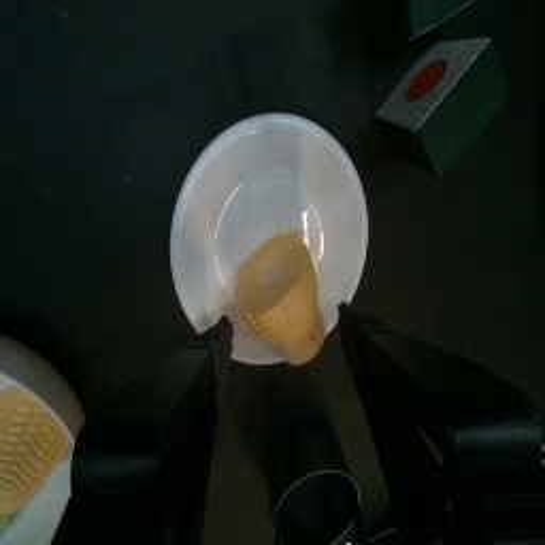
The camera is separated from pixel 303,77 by 17 cm.
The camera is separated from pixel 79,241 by 17 cm.
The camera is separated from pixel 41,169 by 16 cm.
